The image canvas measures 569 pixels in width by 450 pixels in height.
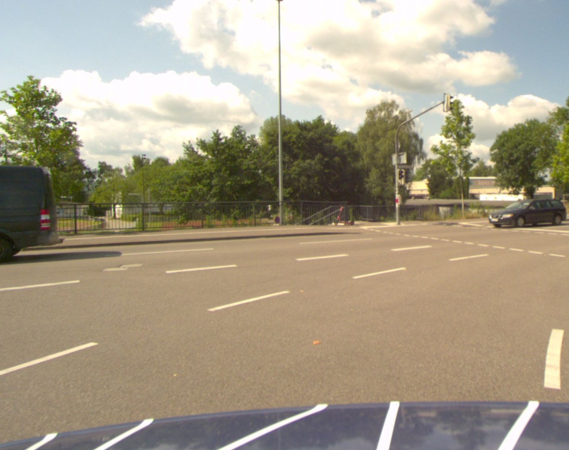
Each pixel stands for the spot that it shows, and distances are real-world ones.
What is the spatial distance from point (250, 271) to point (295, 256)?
2523 mm

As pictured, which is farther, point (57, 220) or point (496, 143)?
point (496, 143)

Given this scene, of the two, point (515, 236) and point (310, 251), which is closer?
point (310, 251)

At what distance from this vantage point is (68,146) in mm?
22250

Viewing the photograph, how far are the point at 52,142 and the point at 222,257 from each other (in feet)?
42.5

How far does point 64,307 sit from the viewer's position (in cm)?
790

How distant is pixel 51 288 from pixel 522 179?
60.4 m

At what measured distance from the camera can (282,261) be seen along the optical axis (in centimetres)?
1195

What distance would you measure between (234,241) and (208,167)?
29628 mm

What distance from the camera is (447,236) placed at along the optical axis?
16.3m

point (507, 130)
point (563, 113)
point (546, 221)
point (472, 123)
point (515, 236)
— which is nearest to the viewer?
point (515, 236)

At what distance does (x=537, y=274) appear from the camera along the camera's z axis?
7794 mm

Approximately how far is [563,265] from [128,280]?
9.84 m

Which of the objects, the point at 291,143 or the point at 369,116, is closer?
the point at 291,143

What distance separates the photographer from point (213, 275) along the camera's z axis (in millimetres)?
10147

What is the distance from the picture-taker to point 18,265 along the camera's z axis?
13.6 metres

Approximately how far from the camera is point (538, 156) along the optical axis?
51.1 m

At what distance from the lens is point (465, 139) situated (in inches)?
1013

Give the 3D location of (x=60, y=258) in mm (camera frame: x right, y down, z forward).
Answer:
(-6407, 944, 14926)

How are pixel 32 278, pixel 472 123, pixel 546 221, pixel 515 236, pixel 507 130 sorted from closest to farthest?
pixel 32 278 < pixel 515 236 < pixel 546 221 < pixel 472 123 < pixel 507 130

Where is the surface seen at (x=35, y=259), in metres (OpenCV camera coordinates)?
(-7.13, 0.95, 15.08)

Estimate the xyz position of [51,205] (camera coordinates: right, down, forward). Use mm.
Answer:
(-6156, -609, 13705)

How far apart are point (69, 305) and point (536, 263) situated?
375 inches
